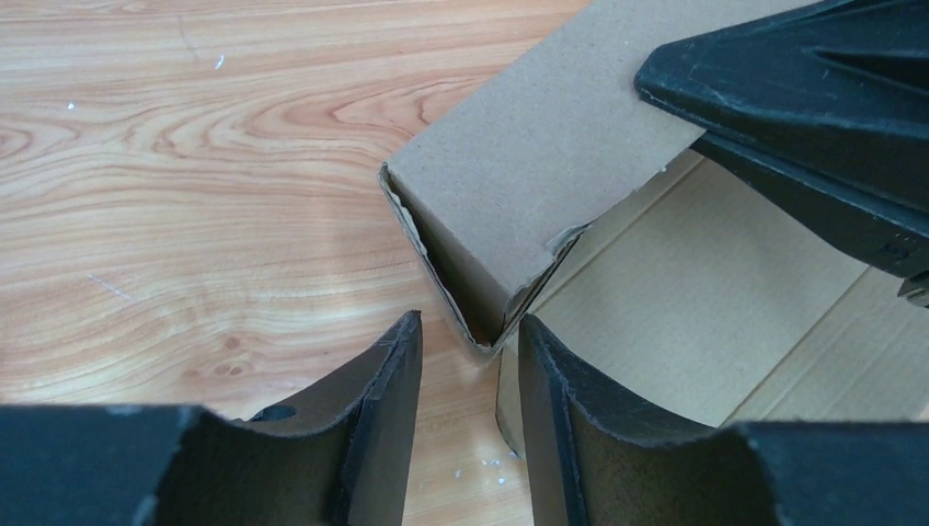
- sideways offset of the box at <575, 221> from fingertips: Right: 1 inch
